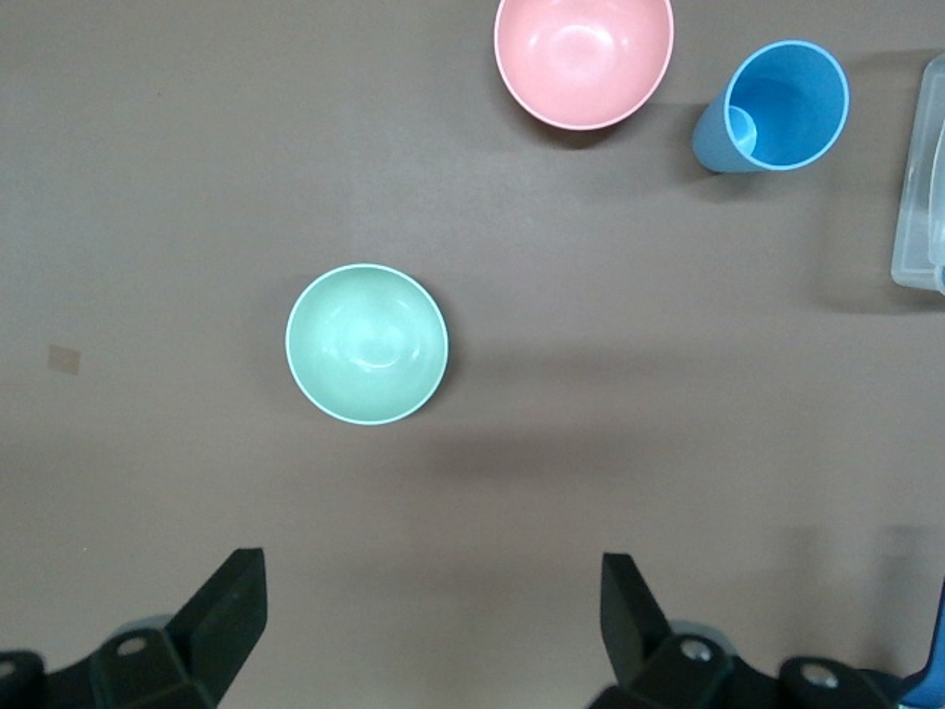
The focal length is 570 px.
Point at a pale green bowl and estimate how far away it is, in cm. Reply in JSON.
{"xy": [366, 344], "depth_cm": 51.8}
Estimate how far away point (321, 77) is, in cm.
49.0
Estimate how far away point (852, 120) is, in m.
0.483
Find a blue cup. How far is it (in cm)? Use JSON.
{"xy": [778, 107], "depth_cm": 44.4}
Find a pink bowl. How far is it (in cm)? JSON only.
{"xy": [583, 56], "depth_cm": 46.8}
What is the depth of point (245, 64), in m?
0.489
